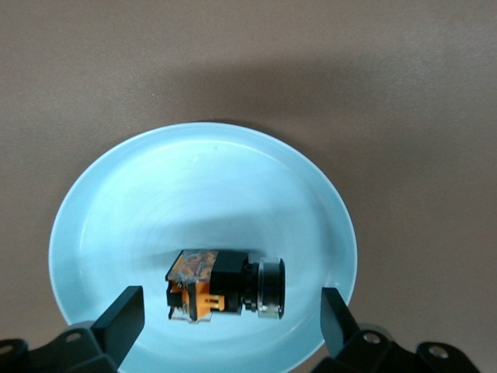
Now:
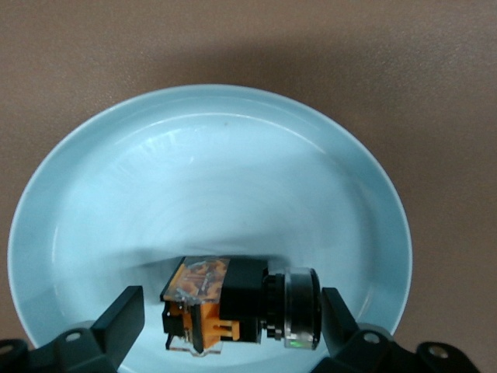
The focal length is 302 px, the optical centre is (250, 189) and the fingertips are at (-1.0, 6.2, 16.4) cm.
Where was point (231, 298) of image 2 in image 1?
[218, 279]
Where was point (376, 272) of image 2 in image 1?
[332, 262]
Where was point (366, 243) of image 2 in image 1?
[324, 240]
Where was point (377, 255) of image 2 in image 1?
[332, 249]
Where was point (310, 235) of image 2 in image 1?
[281, 234]
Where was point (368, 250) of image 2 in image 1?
[326, 245]
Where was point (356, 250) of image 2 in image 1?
[317, 245]
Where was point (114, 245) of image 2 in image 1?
[128, 240]
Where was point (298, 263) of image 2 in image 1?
[272, 255]
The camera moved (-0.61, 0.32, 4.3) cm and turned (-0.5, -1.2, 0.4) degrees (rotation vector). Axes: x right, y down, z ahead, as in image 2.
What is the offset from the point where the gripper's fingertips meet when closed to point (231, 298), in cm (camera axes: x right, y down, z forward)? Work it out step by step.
In image 1: (218, 279)
Lens distortion: small
With the camera's turn undone = (218, 279) rotated by (0.5, 1.2, -0.4) degrees = (225, 276)
Shift in y = 276 - 298 = -22 px
Pixels from centre = 276 - 189 = 87 px
Depth = (focal length × move down - pixels from centre × move ahead) / shift = (302 × 0.32 - 87 × 4.3) / (-22) = (96.64 - 374.1) / (-22) = -277.46 / (-22) = 12.6 cm
Right of the camera = (x - centre x) × depth / focal length = (231 - 250) × 12.6 / 302 = -0.8 cm
Down from the camera = (y - centre y) × depth / focal length = (298 - 189) × 12.6 / 302 = 4.5 cm
From the fingertips = (right, down, depth) - fingertips = (-0.8, 4.5, 12.6) - (-1.0, 6.2, 16.4) = (0.2, -1.7, -3.8) cm
Between the fingers? no
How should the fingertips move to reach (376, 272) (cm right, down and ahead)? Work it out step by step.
In image 1: (332, 262)
Lens distortion: small
With the camera's turn undone = (332, 262) rotated by (0.5, 1.2, -0.4) degrees = (339, 259)
Shift in x = 339 - 376 = -37 px
Pixels from centre = 339 - 250 = 89 px
Depth = (focal length × move right - pixels from centre × move ahead) / shift = (302 × (-0.61) - 89 × 4.3) / (-37) = (-184.22 - 382.7) / (-37) = -566.92 / (-37) = 15.3 cm
Right of the camera = (x - centre x) × depth / focal length = (376 - 250) × 15.3 / 302 = 6.4 cm
Down from the camera = (y - centre y) × depth / focal length = (272 - 189) × 15.3 / 302 = 4.2 cm
From the fingertips = (right, down, depth) - fingertips = (6.4, 4.2, 15.3) - (-1.0, 6.2, 16.4) = (7.4, -2.0, -1.1) cm
Between the fingers? no
